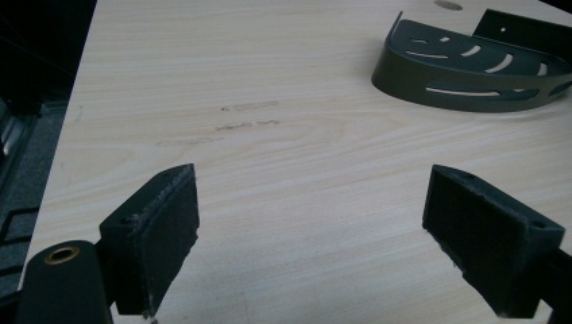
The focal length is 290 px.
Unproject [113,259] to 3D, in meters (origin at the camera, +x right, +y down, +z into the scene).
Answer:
(-0.039, 0.022, 0.066)

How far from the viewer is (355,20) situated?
0.409m

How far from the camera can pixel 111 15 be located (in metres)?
0.353

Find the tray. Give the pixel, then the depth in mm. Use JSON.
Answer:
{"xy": [472, 74], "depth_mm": 264}

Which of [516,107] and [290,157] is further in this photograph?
[516,107]

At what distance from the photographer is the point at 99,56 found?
0.290m

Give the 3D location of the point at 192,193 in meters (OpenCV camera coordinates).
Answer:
(-0.031, 0.010, 0.096)

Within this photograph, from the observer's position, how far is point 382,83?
0.955ft

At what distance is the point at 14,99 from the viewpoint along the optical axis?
108.8 centimetres

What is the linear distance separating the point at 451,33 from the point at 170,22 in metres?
0.380

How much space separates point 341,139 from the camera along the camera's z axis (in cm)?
24.0

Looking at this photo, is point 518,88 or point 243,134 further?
point 518,88

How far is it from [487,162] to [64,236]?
0.991 ft

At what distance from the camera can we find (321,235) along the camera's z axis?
17.9 centimetres

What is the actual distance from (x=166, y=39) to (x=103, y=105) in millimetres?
123

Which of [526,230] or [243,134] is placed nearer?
[526,230]

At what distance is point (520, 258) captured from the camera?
0.067m

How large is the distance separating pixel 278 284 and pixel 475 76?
25.2 centimetres
